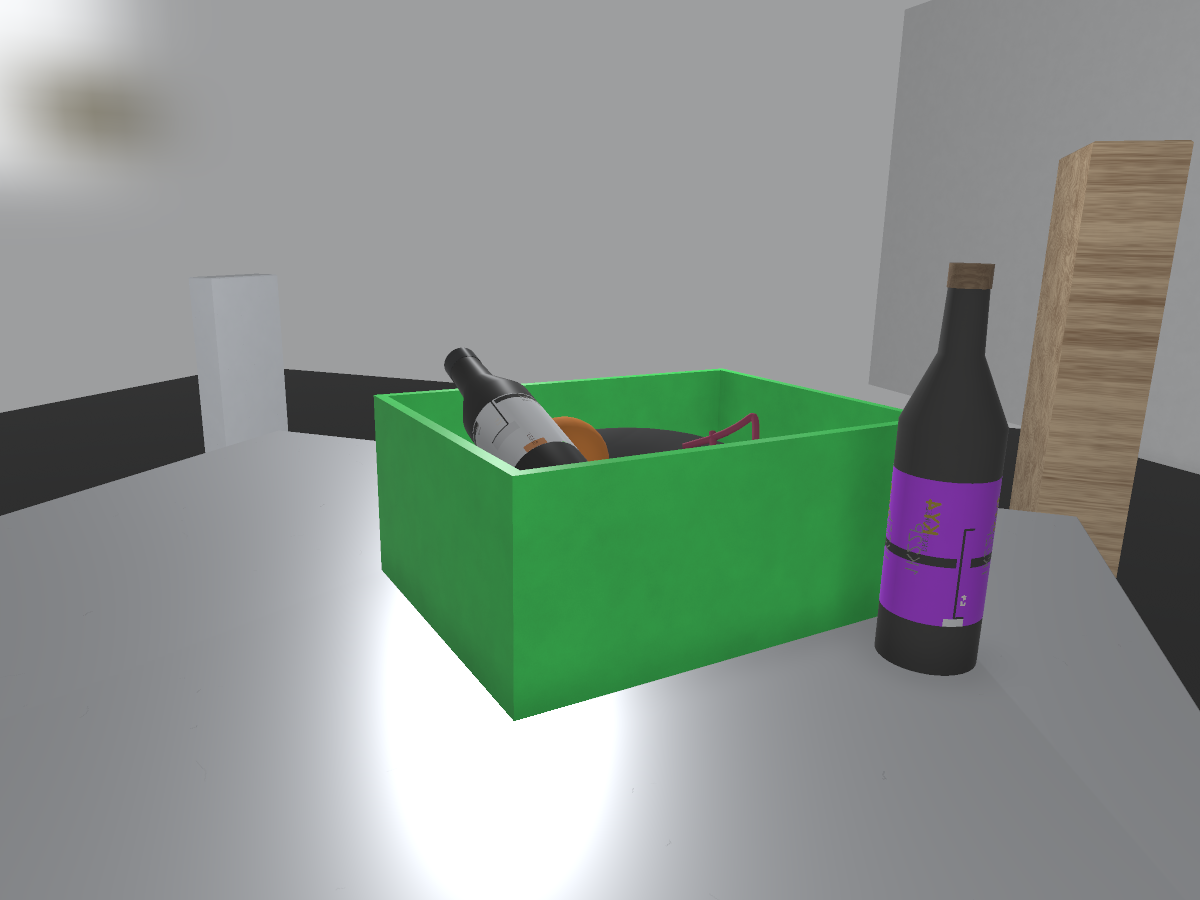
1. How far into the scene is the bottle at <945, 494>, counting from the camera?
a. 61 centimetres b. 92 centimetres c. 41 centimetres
a. 61 centimetres
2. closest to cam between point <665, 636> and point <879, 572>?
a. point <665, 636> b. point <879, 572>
a. point <665, 636>
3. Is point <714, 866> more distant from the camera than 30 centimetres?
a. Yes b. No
a. Yes
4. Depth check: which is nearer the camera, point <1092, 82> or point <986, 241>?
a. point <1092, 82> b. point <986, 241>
a. point <1092, 82>
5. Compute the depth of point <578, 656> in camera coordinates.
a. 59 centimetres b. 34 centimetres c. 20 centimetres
a. 59 centimetres
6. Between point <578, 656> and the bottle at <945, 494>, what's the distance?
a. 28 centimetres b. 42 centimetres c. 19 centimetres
a. 28 centimetres
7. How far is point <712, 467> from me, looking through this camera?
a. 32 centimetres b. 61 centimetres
b. 61 centimetres
